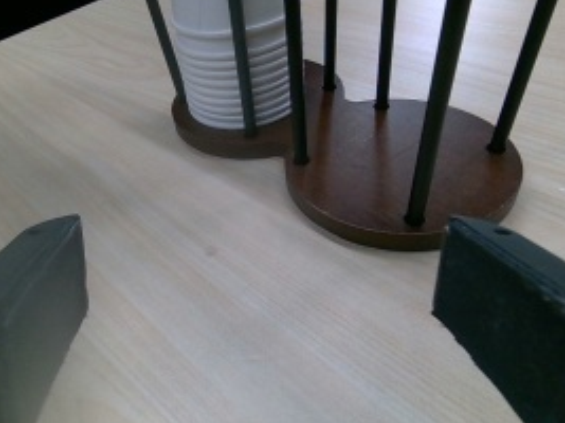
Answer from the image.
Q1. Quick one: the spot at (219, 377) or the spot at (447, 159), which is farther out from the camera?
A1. the spot at (447, 159)

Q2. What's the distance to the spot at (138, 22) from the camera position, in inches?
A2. 17.3 inches

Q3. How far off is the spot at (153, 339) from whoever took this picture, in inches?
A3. 6.9 inches

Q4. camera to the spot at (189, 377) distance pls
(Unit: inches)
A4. 6.4 inches

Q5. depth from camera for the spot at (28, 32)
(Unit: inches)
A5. 18.0 inches

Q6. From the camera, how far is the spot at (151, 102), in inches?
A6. 12.5 inches

